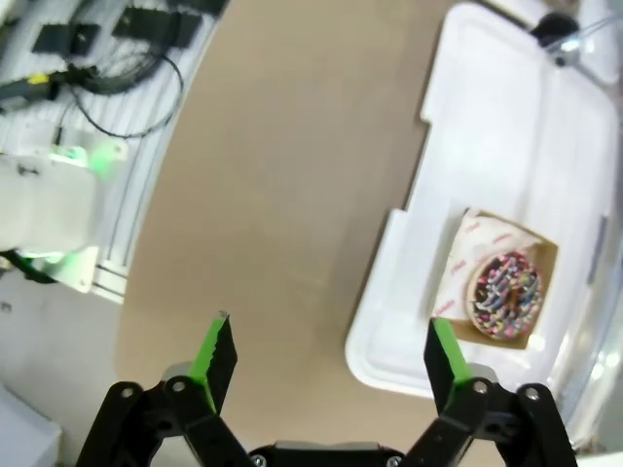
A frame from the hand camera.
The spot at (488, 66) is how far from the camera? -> It's about 353 mm away.
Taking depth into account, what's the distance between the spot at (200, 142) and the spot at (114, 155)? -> Approximately 225 mm.
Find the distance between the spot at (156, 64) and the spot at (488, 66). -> Estimated: 468 mm.
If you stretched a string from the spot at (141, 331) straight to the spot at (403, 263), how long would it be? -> Close to 290 mm.
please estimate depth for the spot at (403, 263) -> I'd say 355 mm.
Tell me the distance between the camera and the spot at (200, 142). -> I'd estimate 342 mm.
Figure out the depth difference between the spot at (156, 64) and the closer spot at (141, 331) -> That's about 114 mm.
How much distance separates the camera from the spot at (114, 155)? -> 468 mm or so.
